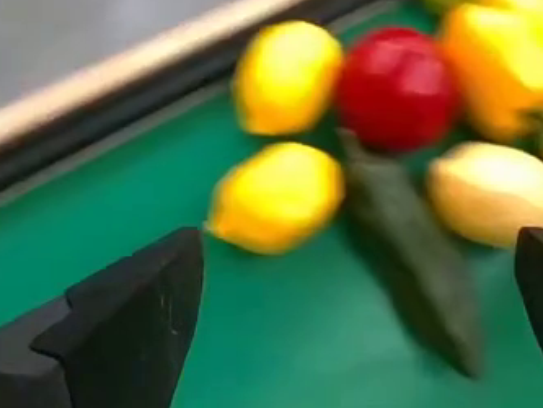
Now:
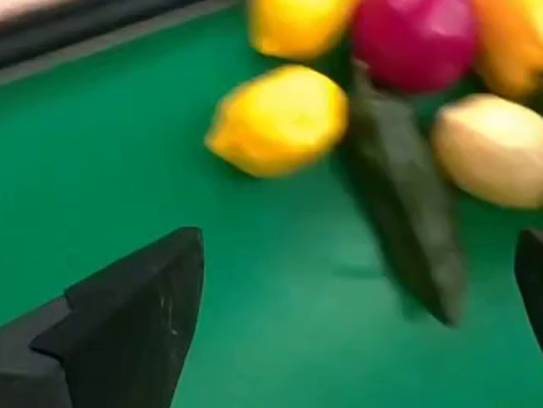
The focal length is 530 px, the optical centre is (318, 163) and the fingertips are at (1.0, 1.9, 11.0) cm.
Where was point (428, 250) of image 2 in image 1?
[439, 304]
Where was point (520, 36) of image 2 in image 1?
[498, 83]
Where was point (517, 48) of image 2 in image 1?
[498, 94]
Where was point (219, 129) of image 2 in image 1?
[217, 214]
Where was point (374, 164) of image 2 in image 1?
[375, 226]
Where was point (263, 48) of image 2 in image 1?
[251, 129]
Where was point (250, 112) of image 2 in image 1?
[245, 195]
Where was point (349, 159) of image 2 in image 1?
[352, 224]
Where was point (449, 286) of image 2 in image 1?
[464, 336]
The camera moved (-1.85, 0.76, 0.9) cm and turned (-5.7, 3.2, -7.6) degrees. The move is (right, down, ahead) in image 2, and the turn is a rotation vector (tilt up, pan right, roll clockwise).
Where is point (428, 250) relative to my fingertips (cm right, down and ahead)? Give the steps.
Same point in image 1: (439, 304)
Lens distortion: small
Without the rotation = (439, 304) rotated by (5.7, -3.2, 7.6) degrees = (390, 260)
Parallax in x = 390 − 428 = -38 px
Pixels from centre = 390 − 318 = 72 px
Depth = (focal length × move right − pixels from centre × move ahead) / parallax = (530 × (-1.85) − 72 × 0.9) / (-38) = (-980.5 − 64.8) / (-38) = -1045.3 / (-38) = 27.5 cm
Right of the camera = (x − centre x) × depth / focal length = (428 − 318) × 27.5 / 530 = 5.7 cm
Down from the camera = (y − centre y) × depth / focal length = (250 − 163) × 27.5 / 530 = 4.5 cm
Offset = (right, down, depth) − fingertips = (5.7, 4.5, 27.5) − (1.0, 1.9, 11.0) = (4.7, 2.6, 16.5) cm
Is that point where the fingertips would close? no
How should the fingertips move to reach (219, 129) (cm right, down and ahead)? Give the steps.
Same point in image 1: (217, 214)
Lens distortion: small
Without the rotation = (217, 214) rotated by (5.7, -3.2, 7.6) degrees = (184, 146)
Parallax in x = 184 − 219 = -35 px
Pixels from centre = 184 − 318 = -134 px
Depth = (focal length × move right − pixels from centre × move ahead) / parallax = (530 × (-1.85) − (-134) × 0.9) / (-35) = (-980.5 − (-120.6)) / (-35) = -859.9 / (-35) = 24.6 cm
Right of the camera = (x − centre x) × depth / focal length = (219 − 318) × 24.6 / 530 = -4.6 cm
Down from the camera = (y − centre y) × depth / focal length = (129 − 163) × 24.6 / 530 = -1.6 cm
Offset = (right, down, depth) − fingertips = (-4.6, -1.6, 24.6) − (1.0, 1.9, 11.0) = (-5.6, -3.5, 13.6) cm
Is that point where the fingertips would close? no
